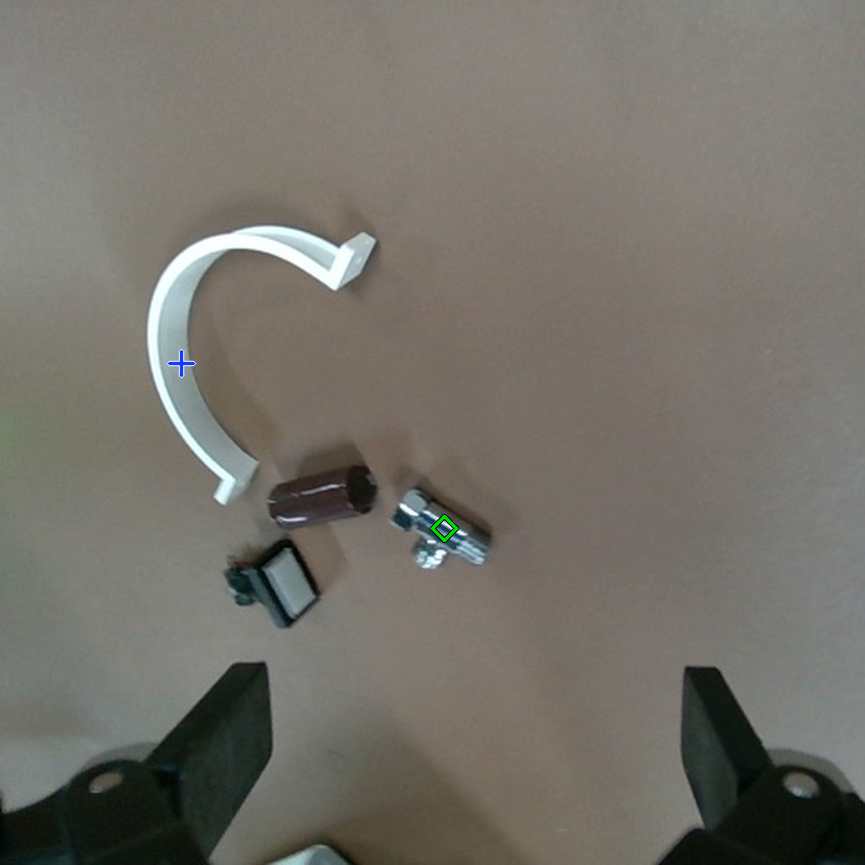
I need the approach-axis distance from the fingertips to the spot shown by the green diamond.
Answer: Around 0.24 m.
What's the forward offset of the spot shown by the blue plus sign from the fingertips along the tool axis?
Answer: Around 0.26 m.
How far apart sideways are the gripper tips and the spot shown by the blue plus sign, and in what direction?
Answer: Left by 0.19 m.
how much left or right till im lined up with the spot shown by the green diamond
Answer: Left by 0.03 m.
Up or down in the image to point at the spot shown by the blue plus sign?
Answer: Up.
